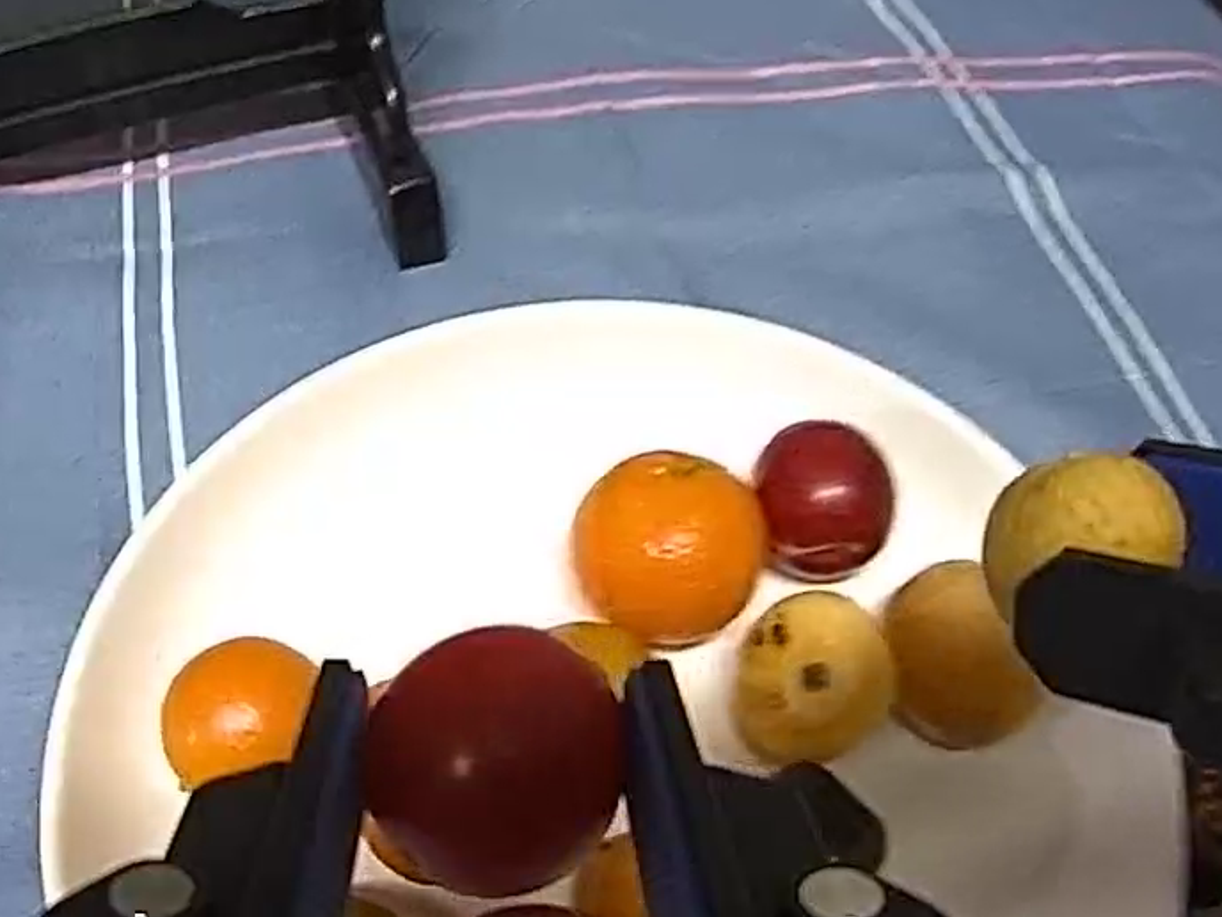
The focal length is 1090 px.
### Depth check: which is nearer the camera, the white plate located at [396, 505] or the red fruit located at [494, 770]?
The red fruit.

